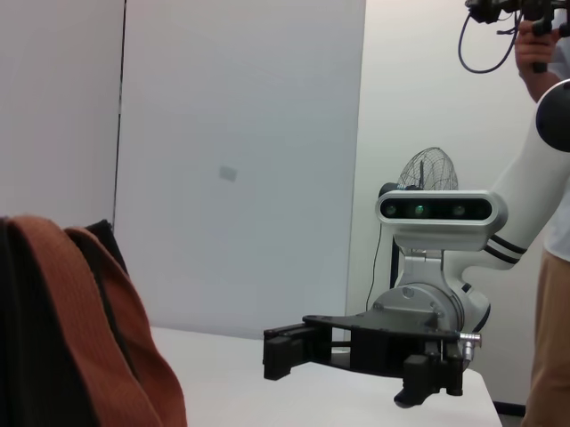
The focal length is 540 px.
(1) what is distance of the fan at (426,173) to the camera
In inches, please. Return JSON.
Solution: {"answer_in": 98.7}
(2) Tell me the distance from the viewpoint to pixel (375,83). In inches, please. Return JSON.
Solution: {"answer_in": 100.3}
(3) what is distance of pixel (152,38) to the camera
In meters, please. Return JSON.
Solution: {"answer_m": 0.892}
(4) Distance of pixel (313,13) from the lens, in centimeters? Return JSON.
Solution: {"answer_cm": 83.5}
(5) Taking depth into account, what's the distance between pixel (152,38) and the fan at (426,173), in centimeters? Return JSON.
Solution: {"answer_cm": 184.3}
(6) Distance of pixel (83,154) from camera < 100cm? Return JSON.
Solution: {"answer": true}
